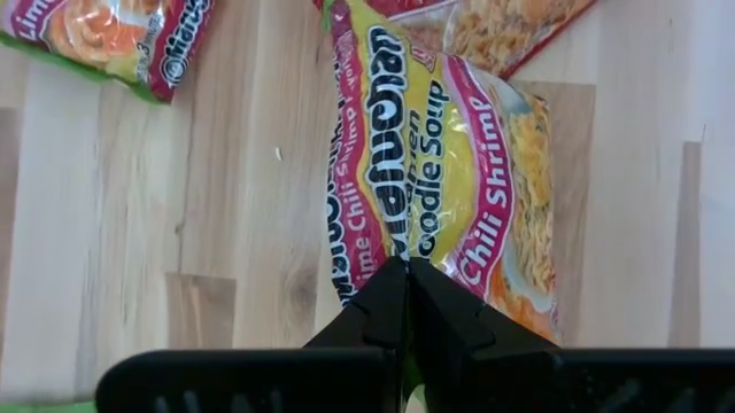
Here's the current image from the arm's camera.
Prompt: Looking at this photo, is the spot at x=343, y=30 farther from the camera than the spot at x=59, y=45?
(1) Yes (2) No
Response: (2) No

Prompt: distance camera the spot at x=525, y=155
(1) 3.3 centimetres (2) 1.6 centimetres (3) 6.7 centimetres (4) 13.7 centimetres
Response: (4) 13.7 centimetres

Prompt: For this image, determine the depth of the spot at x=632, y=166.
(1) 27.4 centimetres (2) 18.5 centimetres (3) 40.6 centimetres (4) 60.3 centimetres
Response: (2) 18.5 centimetres

